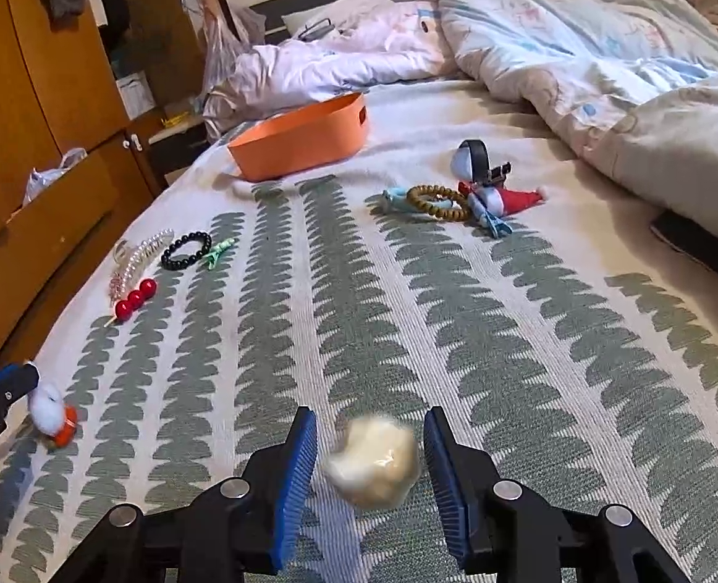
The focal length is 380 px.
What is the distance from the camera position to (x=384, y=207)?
1.145 ft

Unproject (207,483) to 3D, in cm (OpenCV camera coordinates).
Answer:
(-8.4, 10.3, 17.8)

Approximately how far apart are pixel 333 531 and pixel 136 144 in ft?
5.956

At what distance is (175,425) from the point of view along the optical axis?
0.218 metres

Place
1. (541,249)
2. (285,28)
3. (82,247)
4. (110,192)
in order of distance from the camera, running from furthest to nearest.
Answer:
(285,28), (110,192), (82,247), (541,249)

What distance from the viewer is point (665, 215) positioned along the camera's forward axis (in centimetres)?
26.6

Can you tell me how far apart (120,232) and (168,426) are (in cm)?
126.6

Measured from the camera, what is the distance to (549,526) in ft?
0.193

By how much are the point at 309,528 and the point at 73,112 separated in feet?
5.289

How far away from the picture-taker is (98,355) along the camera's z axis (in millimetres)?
294

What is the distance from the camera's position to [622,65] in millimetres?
626

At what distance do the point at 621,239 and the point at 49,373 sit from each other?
21.26 inches

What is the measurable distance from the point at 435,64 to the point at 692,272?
87.5 centimetres

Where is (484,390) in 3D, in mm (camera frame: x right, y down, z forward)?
(61, 47, 176)

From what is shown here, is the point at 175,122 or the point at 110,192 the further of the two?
the point at 175,122

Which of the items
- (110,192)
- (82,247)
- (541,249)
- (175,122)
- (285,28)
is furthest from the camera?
(175,122)

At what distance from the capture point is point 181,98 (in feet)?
5.305

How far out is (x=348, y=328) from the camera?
0.227 m

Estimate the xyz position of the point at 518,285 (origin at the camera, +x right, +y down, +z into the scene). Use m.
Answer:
(0.100, -0.005, 0.226)

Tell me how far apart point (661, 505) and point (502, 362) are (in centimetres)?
11.0

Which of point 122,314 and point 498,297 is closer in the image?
point 498,297

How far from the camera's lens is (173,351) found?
0.278 meters
